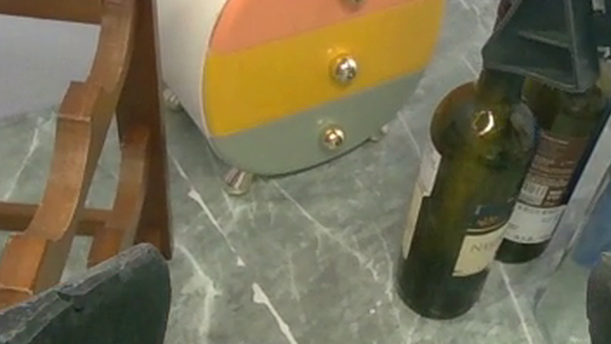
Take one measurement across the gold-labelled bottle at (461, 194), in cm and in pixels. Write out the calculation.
Actual span ~ 7.2 cm
Edges: (415, 182), (512, 208)
Span in the image = sqrt((512 - 415)**2 + (208 - 182)**2) = 100 px
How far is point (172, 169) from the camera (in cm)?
68.1
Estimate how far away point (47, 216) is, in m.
0.328
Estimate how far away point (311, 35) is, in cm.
57.2
